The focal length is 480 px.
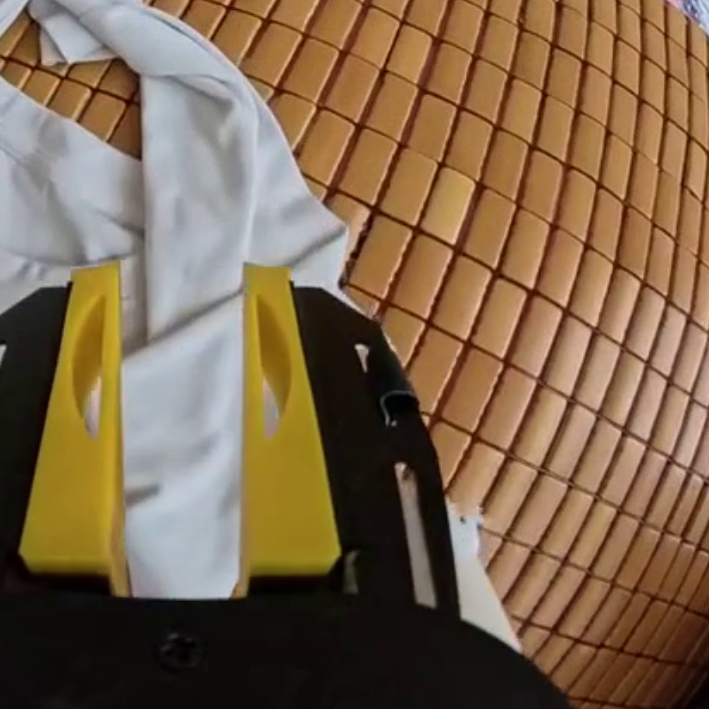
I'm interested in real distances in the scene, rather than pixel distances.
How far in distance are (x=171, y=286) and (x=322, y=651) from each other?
0.631ft

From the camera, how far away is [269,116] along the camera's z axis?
0.731 feet

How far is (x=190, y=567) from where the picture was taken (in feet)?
0.740

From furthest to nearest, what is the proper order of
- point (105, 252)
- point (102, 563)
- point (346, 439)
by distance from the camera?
point (105, 252), point (346, 439), point (102, 563)

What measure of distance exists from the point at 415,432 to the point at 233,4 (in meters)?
0.258

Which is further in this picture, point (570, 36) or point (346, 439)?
point (570, 36)

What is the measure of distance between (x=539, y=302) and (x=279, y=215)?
14.4cm

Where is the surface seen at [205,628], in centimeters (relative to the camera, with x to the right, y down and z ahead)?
(-1.5, 3.2, 5.0)

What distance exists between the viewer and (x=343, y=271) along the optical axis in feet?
0.775

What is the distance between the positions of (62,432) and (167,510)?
17.2 cm

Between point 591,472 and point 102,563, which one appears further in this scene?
point 591,472

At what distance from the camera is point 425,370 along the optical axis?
245mm

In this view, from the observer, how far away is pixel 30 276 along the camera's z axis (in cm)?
20.2

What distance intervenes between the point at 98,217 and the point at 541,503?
0.279 meters

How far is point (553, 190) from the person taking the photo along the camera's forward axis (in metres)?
0.260

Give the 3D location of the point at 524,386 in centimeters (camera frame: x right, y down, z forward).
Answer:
(9.0, 1.8, 25.6)

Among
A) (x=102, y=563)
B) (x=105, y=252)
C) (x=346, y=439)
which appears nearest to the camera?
(x=102, y=563)

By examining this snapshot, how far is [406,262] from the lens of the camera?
24.2 centimetres

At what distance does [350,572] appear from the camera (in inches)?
2.58

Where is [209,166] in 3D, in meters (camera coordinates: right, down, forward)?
(-0.068, -0.092, 0.215)

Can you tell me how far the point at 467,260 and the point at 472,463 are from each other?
0.101m

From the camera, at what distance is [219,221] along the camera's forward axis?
21.7cm
